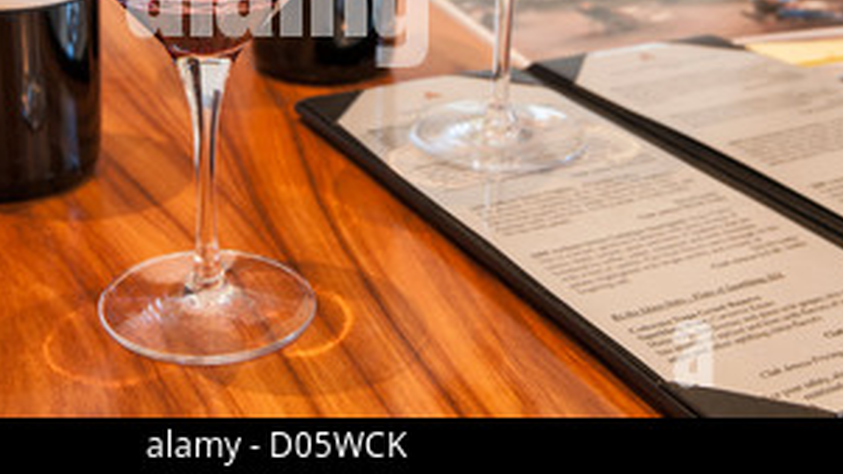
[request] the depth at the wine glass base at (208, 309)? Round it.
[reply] Looks like 66 cm.
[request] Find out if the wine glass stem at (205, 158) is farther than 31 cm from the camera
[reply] Yes.
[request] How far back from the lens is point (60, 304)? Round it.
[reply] Depth: 67 cm.
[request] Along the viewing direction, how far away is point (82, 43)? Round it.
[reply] About 75 cm.
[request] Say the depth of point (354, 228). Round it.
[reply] It's 73 cm away.
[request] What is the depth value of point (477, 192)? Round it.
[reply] 74 cm.
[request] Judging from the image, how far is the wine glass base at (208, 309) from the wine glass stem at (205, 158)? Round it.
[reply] My estimate is 5 cm.
